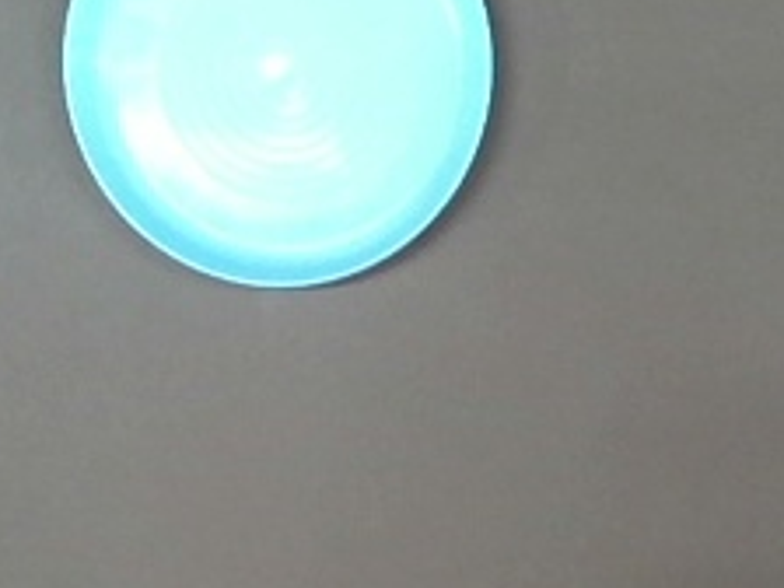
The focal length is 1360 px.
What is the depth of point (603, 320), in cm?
61.0
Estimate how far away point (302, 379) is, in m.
0.621
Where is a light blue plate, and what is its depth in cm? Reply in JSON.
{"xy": [278, 36], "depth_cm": 58.8}
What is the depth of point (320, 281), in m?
0.596
